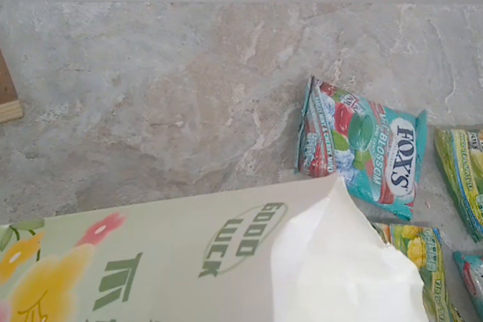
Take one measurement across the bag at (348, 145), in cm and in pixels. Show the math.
Physical size ≈ 14.9 cm
Opposite edges: (300, 130), (420, 168)
Size in pixels = √((420 − 300)² + (168 − 130)²) = 126 px
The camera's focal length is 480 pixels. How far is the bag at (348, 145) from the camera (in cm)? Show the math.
Distance = focal length × physical size / size in pixels = 480 × 14.9 / 126 = 56.8 cm
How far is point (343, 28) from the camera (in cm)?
66.3
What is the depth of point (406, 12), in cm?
73.0
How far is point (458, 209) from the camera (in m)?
0.559
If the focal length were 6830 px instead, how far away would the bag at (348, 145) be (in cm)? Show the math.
Distance = focal length × physical size / size in pixels = 6830 × 14.9 / 126 = 807.7 cm
